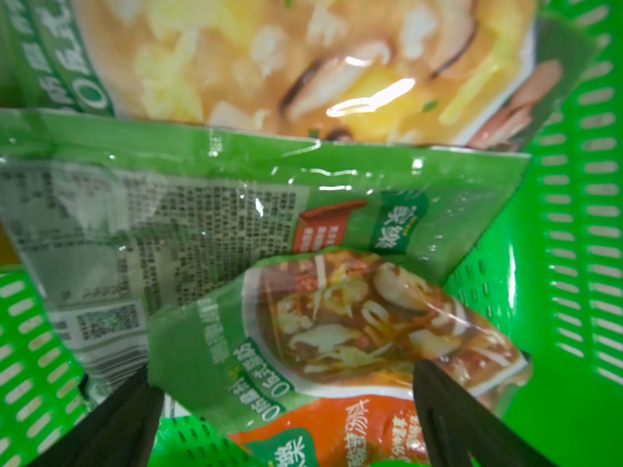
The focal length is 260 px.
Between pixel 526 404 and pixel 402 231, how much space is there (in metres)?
0.115

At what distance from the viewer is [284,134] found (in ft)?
0.221

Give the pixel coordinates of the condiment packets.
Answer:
[203, 226]

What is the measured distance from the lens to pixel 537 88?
7.6 centimetres

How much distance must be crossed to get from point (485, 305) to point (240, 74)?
0.147 meters

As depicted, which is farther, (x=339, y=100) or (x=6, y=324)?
(x=6, y=324)

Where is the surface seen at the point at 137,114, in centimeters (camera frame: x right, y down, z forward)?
(-4.2, -2.7, 5.9)

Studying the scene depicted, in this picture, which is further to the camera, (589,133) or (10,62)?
(589,133)

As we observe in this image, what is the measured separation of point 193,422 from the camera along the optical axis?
131 millimetres

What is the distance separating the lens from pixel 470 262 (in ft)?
0.442

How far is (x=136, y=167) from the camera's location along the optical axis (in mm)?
63

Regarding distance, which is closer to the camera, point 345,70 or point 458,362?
point 345,70

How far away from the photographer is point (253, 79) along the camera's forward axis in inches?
2.34

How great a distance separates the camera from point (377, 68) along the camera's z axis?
0.209 feet

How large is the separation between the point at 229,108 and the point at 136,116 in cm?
2.3

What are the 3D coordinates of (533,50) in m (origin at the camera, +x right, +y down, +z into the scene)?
(0.055, -0.043, 0.070)

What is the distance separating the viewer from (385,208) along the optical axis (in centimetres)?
8.6

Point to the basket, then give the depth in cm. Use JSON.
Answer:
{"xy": [586, 201], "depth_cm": 11.2}

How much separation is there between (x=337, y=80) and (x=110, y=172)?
0.061m
